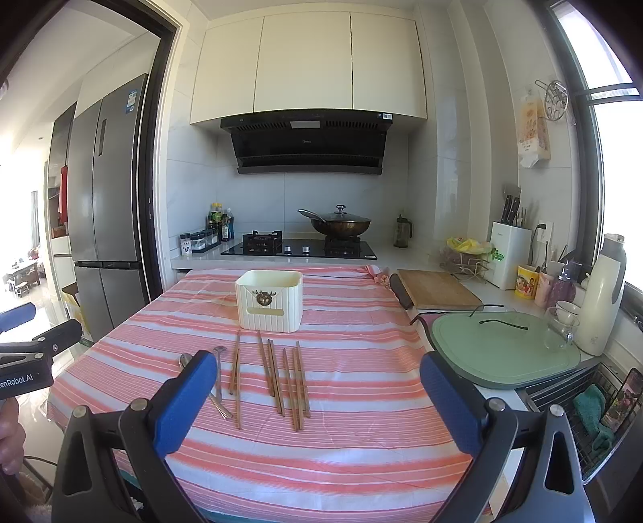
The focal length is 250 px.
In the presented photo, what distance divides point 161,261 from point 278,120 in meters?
0.903

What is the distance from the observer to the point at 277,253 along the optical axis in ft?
3.905

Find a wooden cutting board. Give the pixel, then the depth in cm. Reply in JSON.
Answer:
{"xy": [436, 290], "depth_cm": 69.5}

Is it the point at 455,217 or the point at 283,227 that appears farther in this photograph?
the point at 283,227

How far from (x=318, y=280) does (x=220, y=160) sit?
1145 millimetres

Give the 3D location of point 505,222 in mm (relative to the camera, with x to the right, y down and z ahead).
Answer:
(734, -219, 740)

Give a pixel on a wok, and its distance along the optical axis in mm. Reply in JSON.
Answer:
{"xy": [342, 225], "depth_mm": 1157}

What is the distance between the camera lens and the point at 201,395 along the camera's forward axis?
91 millimetres

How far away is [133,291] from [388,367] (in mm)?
1314

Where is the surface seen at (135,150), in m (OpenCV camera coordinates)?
(-0.898, -0.631, 0.846)

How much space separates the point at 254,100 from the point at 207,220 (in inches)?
31.06

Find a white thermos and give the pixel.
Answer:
[603, 294]

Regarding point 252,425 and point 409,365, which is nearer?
point 252,425

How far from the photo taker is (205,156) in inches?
50.73

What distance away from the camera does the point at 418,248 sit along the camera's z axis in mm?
1235

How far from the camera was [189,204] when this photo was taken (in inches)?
47.25

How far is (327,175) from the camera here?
4.793 ft

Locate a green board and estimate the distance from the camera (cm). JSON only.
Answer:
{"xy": [502, 348], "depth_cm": 39.1}

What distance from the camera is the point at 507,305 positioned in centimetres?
62.6

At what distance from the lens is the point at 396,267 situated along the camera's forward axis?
998 mm

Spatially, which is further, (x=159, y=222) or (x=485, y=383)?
(x=159, y=222)

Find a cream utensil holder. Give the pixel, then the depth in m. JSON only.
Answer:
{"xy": [269, 300], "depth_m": 0.588}
